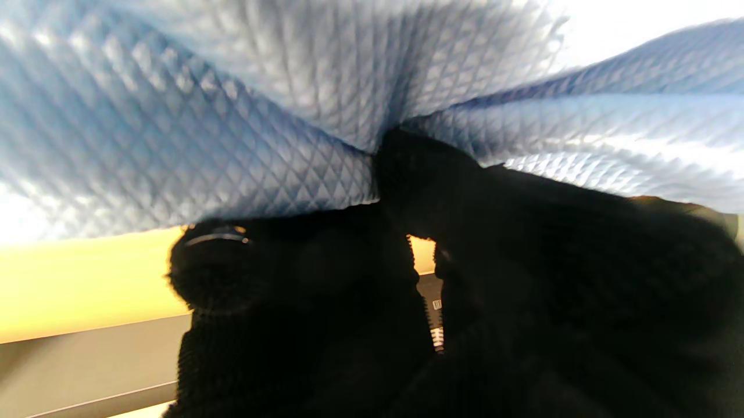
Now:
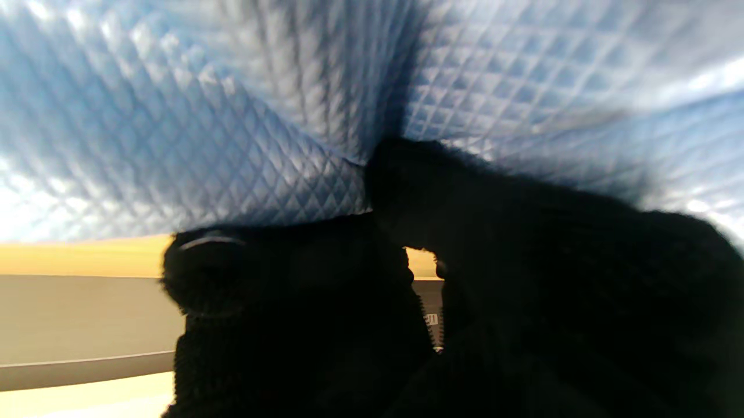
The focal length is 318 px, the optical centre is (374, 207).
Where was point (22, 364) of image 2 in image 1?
[124, 394]
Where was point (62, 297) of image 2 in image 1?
[142, 338]
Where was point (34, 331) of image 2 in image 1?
[127, 368]
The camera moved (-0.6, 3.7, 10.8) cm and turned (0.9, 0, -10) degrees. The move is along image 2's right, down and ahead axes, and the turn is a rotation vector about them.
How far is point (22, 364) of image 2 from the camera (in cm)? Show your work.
Same point in image 1: (124, 394)
Lens distortion: too large to triangulate
Estimated depth ≈ 38.0 cm
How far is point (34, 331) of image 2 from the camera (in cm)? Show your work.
Same point in image 1: (127, 368)
Lens distortion: too large to triangulate
Estimated depth ≈ 39.4 cm
